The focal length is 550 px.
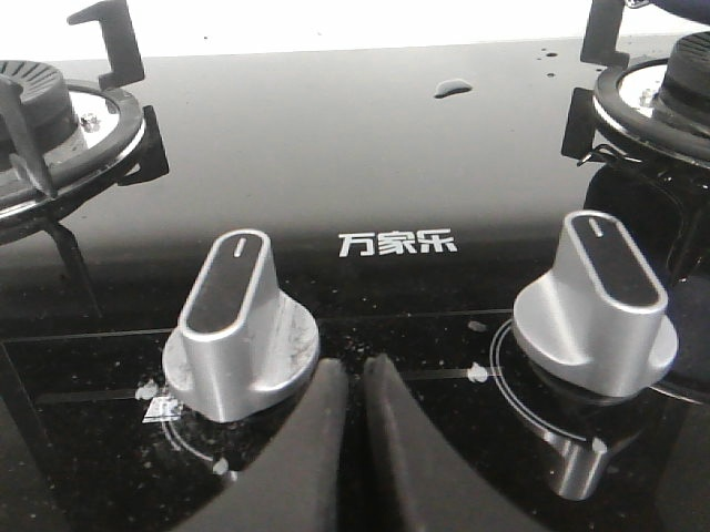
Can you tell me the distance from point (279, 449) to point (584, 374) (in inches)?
3.83

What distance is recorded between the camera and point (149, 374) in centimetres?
17.5

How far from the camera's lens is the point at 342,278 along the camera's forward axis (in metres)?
0.211

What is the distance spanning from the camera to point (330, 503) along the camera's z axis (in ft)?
0.216

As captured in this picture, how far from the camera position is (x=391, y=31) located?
0.527m

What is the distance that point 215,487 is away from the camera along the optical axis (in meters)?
0.142

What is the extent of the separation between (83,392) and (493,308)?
136mm

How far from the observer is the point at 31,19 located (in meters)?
0.507

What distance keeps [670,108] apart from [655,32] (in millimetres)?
210

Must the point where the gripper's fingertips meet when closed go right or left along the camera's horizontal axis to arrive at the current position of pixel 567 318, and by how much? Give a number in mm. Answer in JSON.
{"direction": "right", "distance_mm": 57}

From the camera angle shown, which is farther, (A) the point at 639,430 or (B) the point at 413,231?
(B) the point at 413,231

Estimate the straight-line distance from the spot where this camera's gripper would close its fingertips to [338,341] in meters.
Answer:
0.067

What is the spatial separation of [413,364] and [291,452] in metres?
0.100

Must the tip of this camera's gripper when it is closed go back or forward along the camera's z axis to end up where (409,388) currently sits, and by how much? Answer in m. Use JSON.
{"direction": "forward", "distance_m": 0.049}

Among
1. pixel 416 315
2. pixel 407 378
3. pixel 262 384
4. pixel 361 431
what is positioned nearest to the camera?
pixel 361 431

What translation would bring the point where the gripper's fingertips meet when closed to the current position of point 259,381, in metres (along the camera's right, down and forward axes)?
(-0.025, 0.003, 0.027)

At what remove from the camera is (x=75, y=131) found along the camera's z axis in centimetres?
32.3

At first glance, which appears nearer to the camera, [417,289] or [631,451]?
[631,451]

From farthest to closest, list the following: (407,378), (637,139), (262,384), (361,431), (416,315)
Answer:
(637,139), (416,315), (407,378), (262,384), (361,431)

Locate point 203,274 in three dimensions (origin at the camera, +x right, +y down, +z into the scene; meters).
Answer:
(-0.041, 0.008, 0.147)

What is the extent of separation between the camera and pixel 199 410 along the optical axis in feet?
0.483

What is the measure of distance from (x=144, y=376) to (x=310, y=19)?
429 mm

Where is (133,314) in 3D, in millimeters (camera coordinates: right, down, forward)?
(-80, 25, 198)

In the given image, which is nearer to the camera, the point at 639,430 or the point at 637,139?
the point at 639,430

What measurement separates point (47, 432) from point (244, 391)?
6.4 cm

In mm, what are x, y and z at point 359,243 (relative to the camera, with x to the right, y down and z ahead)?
(2, 0, 230)

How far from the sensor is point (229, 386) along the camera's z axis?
0.139 meters
